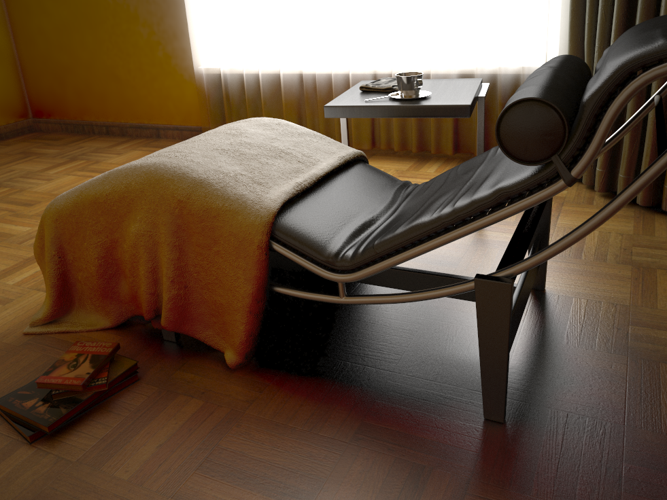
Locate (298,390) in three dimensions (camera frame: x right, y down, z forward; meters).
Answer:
(-0.08, 0.34, 1.48)

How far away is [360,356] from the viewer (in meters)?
1.59

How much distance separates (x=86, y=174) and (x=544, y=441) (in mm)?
2862

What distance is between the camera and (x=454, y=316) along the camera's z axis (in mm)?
1732

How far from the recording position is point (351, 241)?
1476mm

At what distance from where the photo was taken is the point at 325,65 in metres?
3.18

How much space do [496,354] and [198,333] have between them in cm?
78

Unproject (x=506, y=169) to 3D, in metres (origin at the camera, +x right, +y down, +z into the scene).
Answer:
(0.37, -0.17, 1.29)

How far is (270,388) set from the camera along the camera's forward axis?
150 cm

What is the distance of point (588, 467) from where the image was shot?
3.96 ft

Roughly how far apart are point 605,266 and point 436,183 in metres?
0.68

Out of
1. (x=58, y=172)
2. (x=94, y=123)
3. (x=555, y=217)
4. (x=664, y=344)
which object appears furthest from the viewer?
(x=94, y=123)

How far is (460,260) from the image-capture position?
205cm

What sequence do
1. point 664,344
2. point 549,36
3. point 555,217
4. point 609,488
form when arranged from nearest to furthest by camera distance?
point 609,488 < point 664,344 < point 555,217 < point 549,36

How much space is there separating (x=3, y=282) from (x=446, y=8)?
2.21 metres

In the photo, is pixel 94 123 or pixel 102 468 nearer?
pixel 102 468

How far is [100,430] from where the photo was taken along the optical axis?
141cm

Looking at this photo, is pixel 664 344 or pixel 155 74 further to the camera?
pixel 155 74

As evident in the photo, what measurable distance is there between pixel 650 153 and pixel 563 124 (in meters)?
1.40

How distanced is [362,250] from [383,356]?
34 centimetres

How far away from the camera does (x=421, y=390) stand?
1449 mm

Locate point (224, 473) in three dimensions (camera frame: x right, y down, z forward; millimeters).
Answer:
(-220, 448, 1263)

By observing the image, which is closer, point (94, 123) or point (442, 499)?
point (442, 499)
